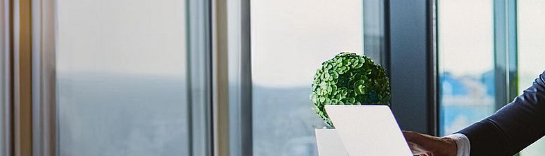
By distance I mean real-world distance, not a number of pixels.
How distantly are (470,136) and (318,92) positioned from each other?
50cm

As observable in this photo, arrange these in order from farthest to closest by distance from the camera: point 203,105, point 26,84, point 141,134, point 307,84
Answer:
point 307,84 → point 203,105 → point 141,134 → point 26,84

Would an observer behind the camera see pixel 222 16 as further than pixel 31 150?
Yes

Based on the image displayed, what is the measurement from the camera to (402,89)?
3.54 m

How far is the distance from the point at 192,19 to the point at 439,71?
1.16 metres

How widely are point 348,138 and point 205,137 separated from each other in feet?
2.99

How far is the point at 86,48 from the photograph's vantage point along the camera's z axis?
211 centimetres

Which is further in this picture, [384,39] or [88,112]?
[384,39]

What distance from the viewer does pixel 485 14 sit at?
144 inches

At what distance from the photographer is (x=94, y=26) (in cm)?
215

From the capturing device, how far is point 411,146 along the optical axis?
231 cm

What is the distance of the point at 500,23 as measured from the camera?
12.1 feet

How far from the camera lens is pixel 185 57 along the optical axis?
9.05 ft

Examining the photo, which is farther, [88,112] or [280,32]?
[280,32]

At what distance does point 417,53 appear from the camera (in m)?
3.55

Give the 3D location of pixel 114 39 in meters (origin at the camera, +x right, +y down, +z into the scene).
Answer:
(-0.35, -0.09, 2.26)

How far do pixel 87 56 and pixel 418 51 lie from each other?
169 cm

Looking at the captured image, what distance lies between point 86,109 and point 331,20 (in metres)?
1.46

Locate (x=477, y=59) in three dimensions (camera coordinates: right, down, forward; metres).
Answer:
(0.75, -0.07, 3.66)

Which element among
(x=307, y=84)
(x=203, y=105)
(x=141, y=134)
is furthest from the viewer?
(x=307, y=84)

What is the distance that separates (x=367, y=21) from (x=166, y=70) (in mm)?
1090

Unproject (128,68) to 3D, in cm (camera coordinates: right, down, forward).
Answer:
(-33, -2, 234)

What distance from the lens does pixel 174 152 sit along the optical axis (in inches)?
104
